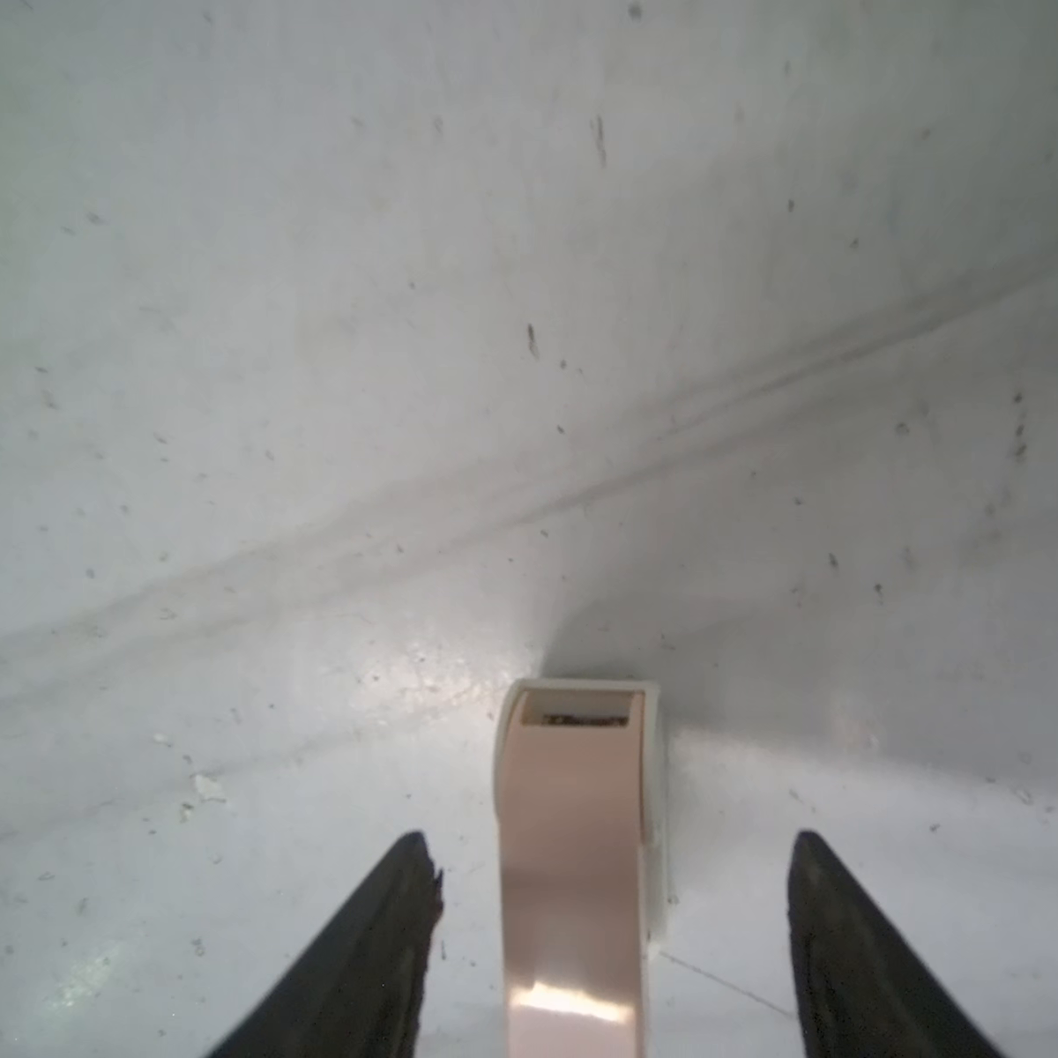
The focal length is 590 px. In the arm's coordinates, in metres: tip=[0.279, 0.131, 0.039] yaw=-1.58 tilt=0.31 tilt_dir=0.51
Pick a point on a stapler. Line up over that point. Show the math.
Stapler: pixel (574, 823)
Going straight down, the gripper lands at: (613, 866)
Offset right in the image ≈ -0.006 m
Offset up in the image ≈ 0.007 m
Image right, in the arm's axes = (cos(yaw), sin(yaw)) = (cos(-1.58), sin(-1.58)) = (-0.009, -1.000)
Image up, in the arm's axes = (-sin(yaw), cos(yaw)) = (1.000, -0.009)
Move = offset right × image right + offset up × image up = -0.006 × (-0.009, -1.000) + 0.007 × (1.000, -0.009) = (0.007, 0.006) m
New position = tip + move = (0.279, 0.131) + (0.007, 0.006) = (0.286, 0.137) m
Distance to move = √(0.007² + 0.006²) = 0.009 m
Lined up before the move (within 0.02 m)? 0.009 < 0.02, so yes
